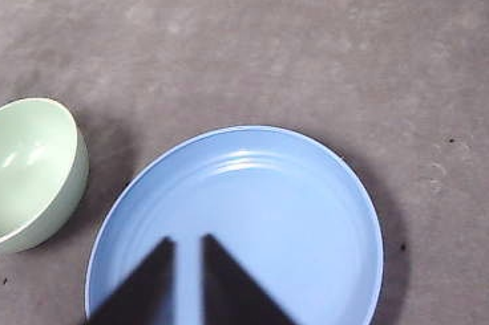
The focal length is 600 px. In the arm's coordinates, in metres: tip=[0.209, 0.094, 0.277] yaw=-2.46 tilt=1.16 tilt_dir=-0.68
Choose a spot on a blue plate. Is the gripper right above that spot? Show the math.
Blue plate: pixel (286, 206)
Spot straight below the gripper: below the image
Offset right in the image ≈ -0.039 m
Offset up in the image ≈ 0.167 m
Image right, in the arm's axes = (cos(yaw), sin(yaw)) = (cos(-2.46), sin(-2.46)) = (-0.777, -0.630)
Image up, in the arm's axes = (-sin(yaw), cos(yaw)) = (0.630, -0.777)
Move = offset right × image right + offset up × image up = -0.039 × (-0.777, -0.630) + 0.167 × (0.630, -0.777) = (0.136, -0.105) m
Target = tip + move = (0.209, 0.094) + (0.136, -0.105) = (0.345, -0.011) m
Length of the move = √(0.136² + (-0.105)²) = 0.172 m
Lined up (within 0.02 m)? 0.172 ≥ 0.02, so no
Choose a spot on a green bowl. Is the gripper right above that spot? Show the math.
Green bowl: pixel (11, 181)
Spot straight below the gripper: below the image
Offset right in the image ≈ -0.280 m
Offset up in the image ≈ 0.253 m
Image right, in the arm's axes = (cos(yaw), sin(yaw)) = (cos(-2.46), sin(-2.46)) = (-0.777, -0.630)
Image up, in the arm's axes = (-sin(yaw), cos(yaw)) = (0.630, -0.777)
Move = offset right × image right + offset up × image up = -0.280 × (-0.777, -0.630) + 0.253 × (0.630, -0.777) = (0.377, -0.020) m
Target = tip + move = (0.209, 0.094) + (0.377, -0.020) = (0.586, 0.074) m
Length of the move = √(0.377² + (-0.020)²) = 0.378 m
Lined up (within 0.02 m)? 0.378 ≥ 0.02, so no
